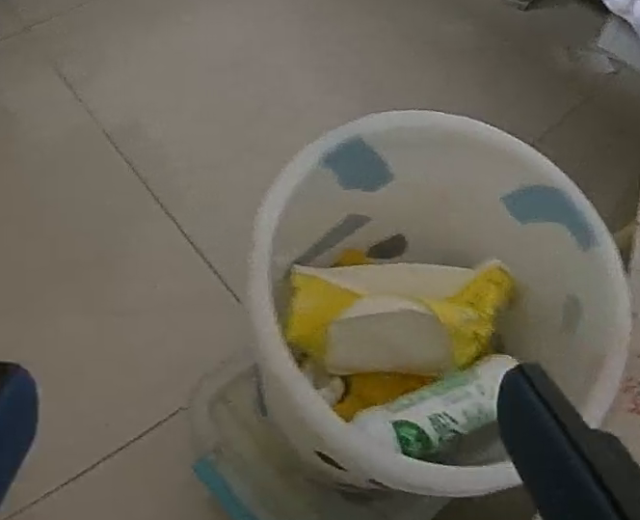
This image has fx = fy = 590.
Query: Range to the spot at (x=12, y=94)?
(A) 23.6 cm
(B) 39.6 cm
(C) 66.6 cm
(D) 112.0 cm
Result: C
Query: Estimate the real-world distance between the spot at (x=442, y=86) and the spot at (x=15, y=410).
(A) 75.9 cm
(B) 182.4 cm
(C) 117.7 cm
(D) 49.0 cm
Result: A
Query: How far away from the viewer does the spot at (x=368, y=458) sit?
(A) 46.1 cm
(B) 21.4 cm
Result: B
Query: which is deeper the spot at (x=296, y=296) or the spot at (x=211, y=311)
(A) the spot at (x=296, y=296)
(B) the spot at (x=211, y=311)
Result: B
